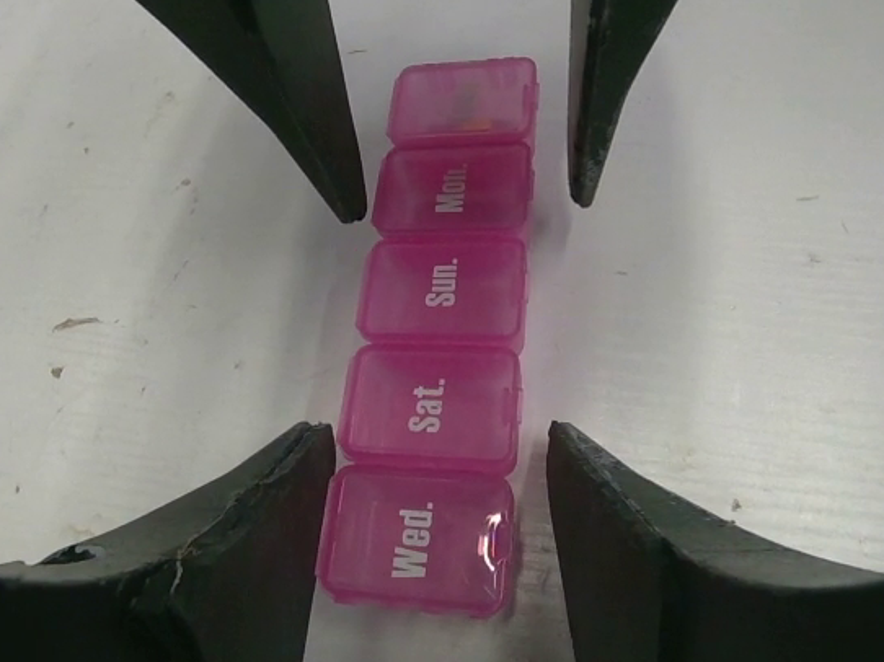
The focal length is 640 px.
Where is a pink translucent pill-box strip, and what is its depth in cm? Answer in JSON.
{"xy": [419, 542], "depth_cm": 12.9}
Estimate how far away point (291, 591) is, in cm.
11.4
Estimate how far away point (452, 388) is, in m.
0.14
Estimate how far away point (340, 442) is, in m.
0.14
